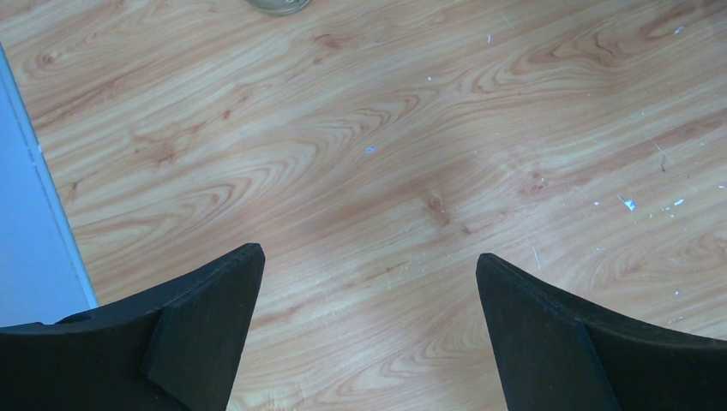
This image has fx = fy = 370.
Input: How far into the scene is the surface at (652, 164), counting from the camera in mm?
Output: About 320 millimetres from the camera.
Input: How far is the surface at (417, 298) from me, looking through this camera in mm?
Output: Roughly 328 millimetres from the viewpoint.
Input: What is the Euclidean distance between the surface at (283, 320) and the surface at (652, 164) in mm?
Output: It's about 355 millimetres.
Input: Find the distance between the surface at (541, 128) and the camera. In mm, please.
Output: Around 326 millimetres.
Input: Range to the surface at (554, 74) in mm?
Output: The depth is 326 millimetres.
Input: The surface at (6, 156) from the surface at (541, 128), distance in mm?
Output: Close to 491 millimetres.
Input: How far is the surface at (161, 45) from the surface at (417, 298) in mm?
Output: roughly 332 millimetres
